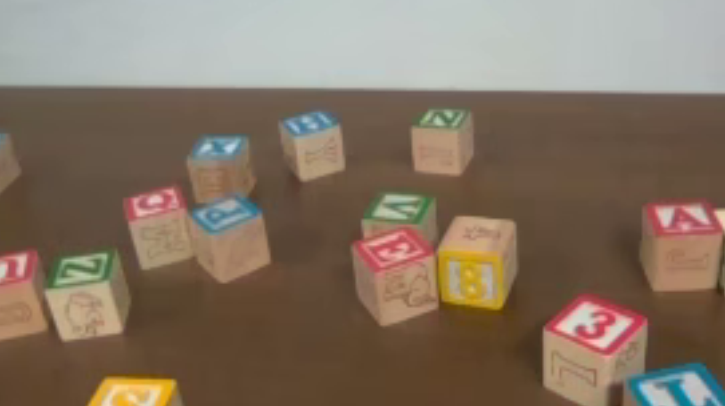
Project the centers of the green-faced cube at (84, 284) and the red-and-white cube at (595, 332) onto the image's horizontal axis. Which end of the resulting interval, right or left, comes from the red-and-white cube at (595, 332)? Right.
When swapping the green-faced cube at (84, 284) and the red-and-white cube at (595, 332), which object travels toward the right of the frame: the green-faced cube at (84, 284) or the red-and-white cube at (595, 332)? The green-faced cube.
